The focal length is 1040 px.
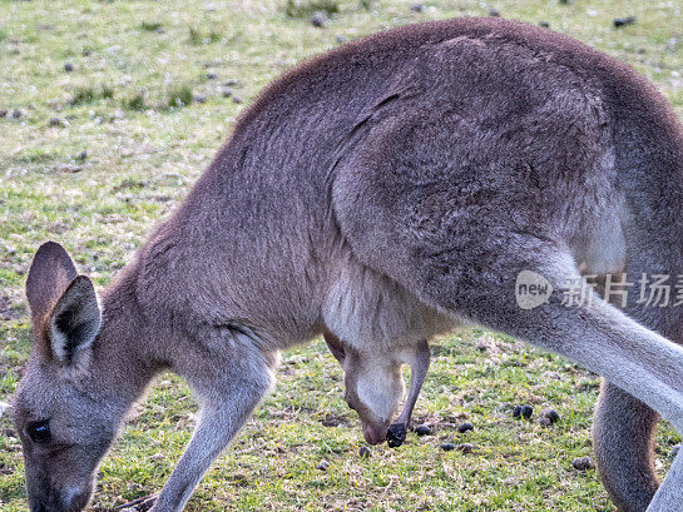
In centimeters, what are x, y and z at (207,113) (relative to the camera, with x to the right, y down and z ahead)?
(-107, -113, 828)

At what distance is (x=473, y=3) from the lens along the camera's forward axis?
10709 mm

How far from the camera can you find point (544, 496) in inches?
171

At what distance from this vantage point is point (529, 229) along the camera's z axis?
12.3ft

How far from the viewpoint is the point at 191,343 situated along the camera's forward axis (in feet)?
14.3

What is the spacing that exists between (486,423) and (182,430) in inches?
56.8

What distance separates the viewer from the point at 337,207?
13.4 ft

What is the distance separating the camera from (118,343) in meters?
4.38

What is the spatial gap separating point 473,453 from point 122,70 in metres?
5.77

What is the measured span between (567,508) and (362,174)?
1598 mm

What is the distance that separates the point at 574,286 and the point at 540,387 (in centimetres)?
166

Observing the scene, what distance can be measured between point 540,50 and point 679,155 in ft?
2.18

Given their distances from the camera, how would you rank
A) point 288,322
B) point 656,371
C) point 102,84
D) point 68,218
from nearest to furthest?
point 656,371
point 288,322
point 68,218
point 102,84

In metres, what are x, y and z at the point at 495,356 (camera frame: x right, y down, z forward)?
(0.81, 0.53, 5.50)

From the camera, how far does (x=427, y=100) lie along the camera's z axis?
4012 millimetres

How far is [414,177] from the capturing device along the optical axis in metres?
3.87

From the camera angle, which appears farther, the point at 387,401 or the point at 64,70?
the point at 64,70

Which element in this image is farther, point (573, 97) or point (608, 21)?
point (608, 21)

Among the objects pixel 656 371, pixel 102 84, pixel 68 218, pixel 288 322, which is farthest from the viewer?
pixel 102 84

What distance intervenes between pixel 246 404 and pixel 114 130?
4312 millimetres

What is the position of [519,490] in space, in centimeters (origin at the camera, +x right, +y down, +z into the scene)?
(75, 98, 439)

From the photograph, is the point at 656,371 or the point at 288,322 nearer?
the point at 656,371

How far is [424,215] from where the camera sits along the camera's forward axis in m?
3.81
